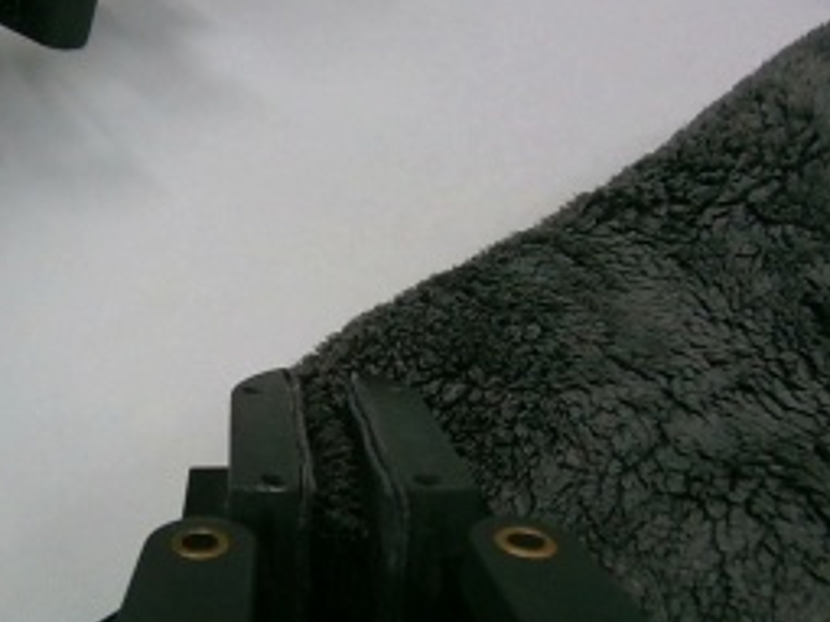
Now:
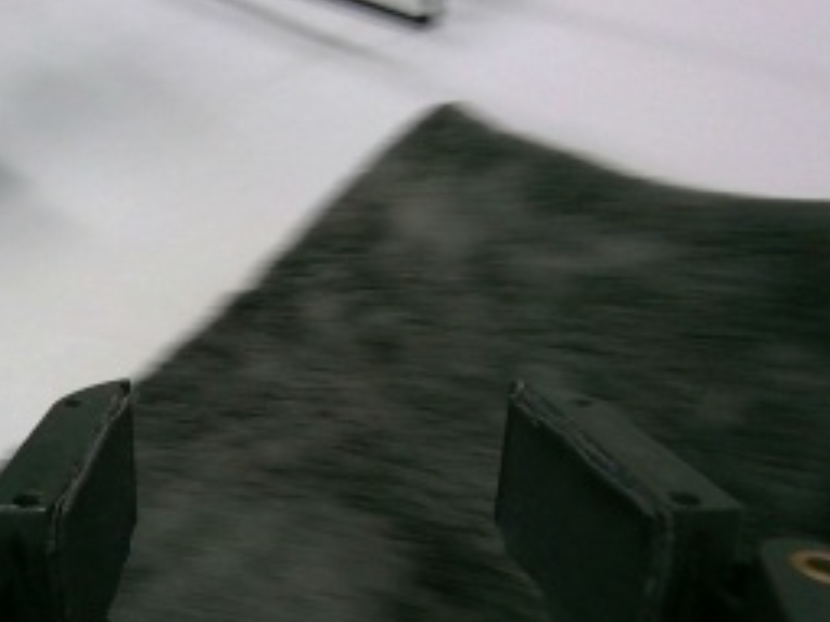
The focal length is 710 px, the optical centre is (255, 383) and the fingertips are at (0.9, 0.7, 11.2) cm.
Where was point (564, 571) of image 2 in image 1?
out of view
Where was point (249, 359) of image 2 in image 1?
[629, 284]
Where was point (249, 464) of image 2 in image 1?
[664, 436]
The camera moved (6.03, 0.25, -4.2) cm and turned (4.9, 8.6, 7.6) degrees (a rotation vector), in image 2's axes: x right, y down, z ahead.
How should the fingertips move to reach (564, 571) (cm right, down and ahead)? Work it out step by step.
Same point in image 1: out of view, so can't triangulate
Depth ≈ 8.6 cm
Right of the camera = (x - centre x) × depth / focal length = (564 - 255) × 8.6 / 710 = 3.7 cm
Down from the camera = (y - centre y) × depth / focal length = (571 - 383) × 8.6 / 710 = 2.3 cm
Offset = (right, down, depth) - fingertips = (3.7, 2.3, 8.6) - (0.9, 0.7, 11.2) = (2.8, 1.6, -2.6) cm
If I closed now, would that point be between the fingertips? maybe
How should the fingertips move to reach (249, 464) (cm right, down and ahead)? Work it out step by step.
Same point in image 1: (664, 436)
Lens distortion: small
Corrected for the turn = (664, 436) rotated by (-4.9, -8.6, -7.6) degrees = (542, 447)
Shift in x = 542 - 249 = 293 px
Pixels from centre = 542 - 255 = 287 px
Depth = (focal length × move right - pixels from centre × move ahead) / shift = (710 × 6.03 - 287 × (-4.2)) / 293 = (4281.3 - (-1205.4)) / 293 = 5486.7 / 293 = 18.7 cm
Right of the camera = (x - centre x) × depth / focal length = (249 - 255) × 18.7 / 710 = -0.2 cm
Down from the camera = (y - centre y) × depth / focal length = (464 - 383) × 18.7 / 710 = 2.1 cm
Offset = (right, down, depth) - fingertips = (-0.2, 2.1, 18.7) - (0.9, 0.7, 11.2) = (-1.1, 1.4, 7.5) cm
If I closed now, would that point be between the fingertips? no
